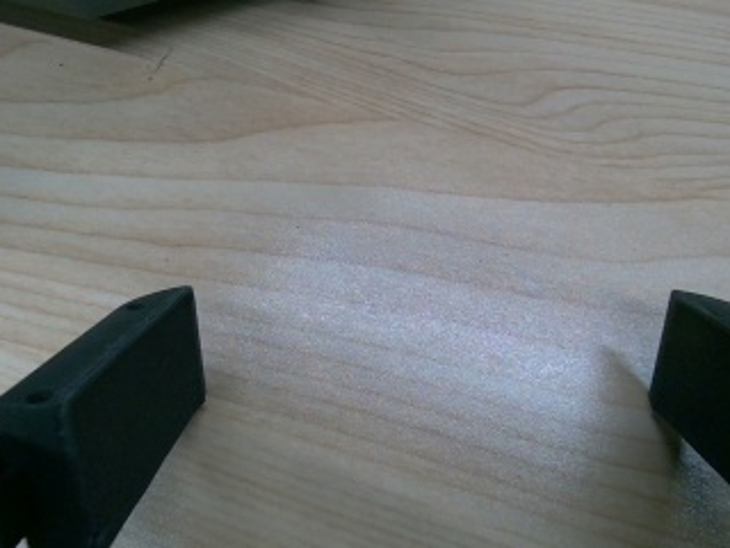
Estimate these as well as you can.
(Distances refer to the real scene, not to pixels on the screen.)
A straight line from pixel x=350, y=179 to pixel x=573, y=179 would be 1.7in long.
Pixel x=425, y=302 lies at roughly 3.2in from the camera.
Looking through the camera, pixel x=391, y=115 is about 4.0in away.
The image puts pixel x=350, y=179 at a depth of 3.7in.
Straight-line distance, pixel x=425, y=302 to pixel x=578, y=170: 1.6in.
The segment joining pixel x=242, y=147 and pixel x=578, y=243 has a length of 2.6in.
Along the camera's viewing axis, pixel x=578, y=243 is 3.4in out.
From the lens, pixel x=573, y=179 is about 3.6in away.
